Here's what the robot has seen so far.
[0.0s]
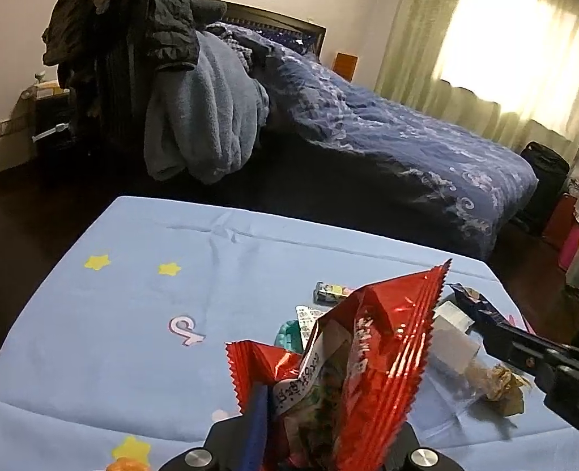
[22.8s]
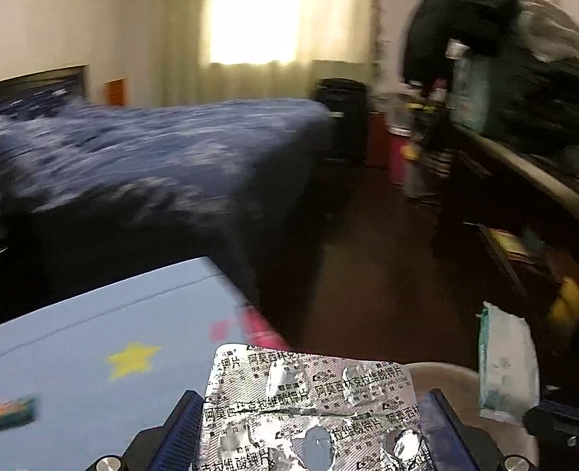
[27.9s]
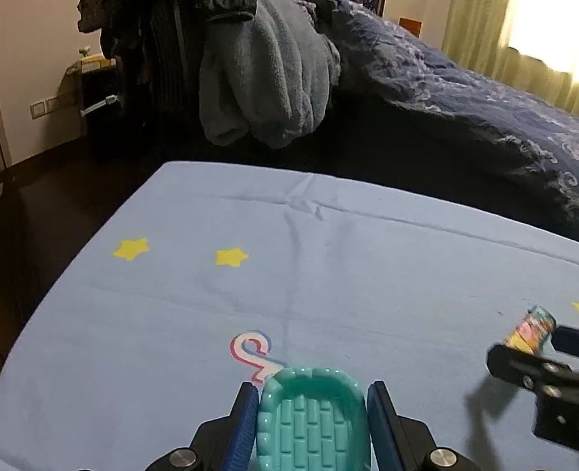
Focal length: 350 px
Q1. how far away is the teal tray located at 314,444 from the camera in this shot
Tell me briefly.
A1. The teal tray located at 314,444 sits about 9.8 cm away.

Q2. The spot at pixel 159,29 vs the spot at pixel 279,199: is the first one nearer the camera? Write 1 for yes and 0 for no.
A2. 0

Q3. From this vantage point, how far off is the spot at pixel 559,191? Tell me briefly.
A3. Maybe 48.4 cm.

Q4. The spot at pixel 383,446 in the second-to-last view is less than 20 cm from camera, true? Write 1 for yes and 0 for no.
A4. 1

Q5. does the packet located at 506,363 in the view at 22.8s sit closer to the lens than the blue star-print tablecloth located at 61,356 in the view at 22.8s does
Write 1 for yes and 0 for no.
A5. 1

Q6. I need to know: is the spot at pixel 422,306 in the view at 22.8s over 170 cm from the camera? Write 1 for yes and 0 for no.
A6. 0

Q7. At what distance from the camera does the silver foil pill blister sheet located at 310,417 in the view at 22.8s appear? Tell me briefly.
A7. The depth is 10.1 cm.

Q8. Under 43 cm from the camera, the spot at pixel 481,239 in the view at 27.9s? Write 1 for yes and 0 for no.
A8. 1

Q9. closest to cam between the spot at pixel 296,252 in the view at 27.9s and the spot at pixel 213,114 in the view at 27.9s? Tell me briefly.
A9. Pretty sure it's the spot at pixel 296,252 in the view at 27.9s.

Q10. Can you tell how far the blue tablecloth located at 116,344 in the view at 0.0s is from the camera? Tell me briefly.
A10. Estimated at 23.4 cm.

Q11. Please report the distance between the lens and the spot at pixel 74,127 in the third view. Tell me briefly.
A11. Somewhere near 163.4 cm.

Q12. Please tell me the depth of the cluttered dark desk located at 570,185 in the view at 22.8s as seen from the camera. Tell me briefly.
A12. It's roughly 50.7 cm from the lens.

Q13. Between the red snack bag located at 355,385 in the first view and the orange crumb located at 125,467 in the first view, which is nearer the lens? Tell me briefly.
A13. The red snack bag.

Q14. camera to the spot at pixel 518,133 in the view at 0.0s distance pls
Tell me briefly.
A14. Depth: 255.9 cm.

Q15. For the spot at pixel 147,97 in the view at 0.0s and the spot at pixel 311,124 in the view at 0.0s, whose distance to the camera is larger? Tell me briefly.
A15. The spot at pixel 311,124 in the view at 0.0s, it's more distant.

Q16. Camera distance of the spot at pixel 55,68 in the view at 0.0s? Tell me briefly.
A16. 137.6 cm.

